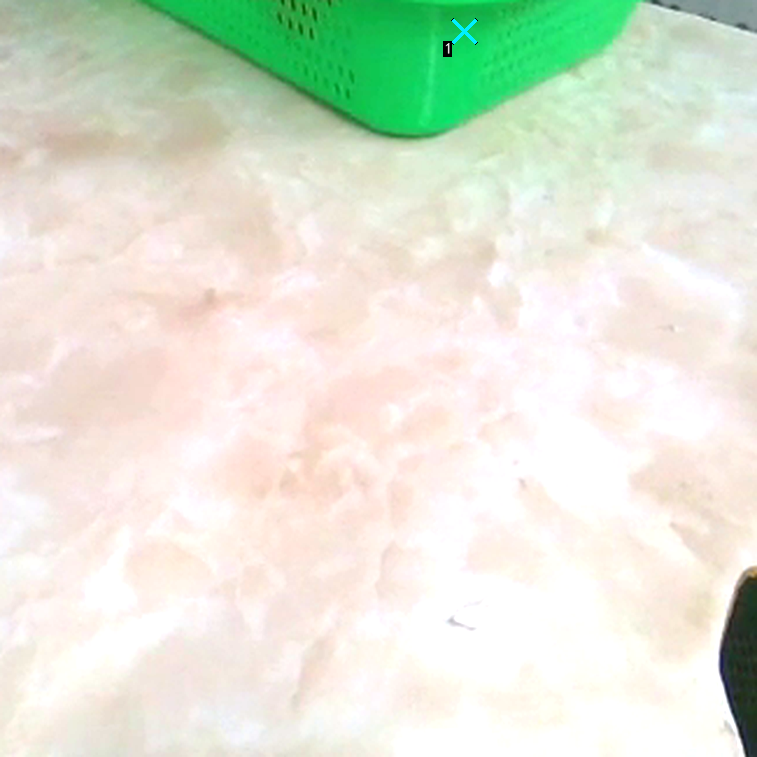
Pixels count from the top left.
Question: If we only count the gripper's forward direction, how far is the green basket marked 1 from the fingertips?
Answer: roughly 32.0 cm

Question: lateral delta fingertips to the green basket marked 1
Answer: right by 8.2 cm

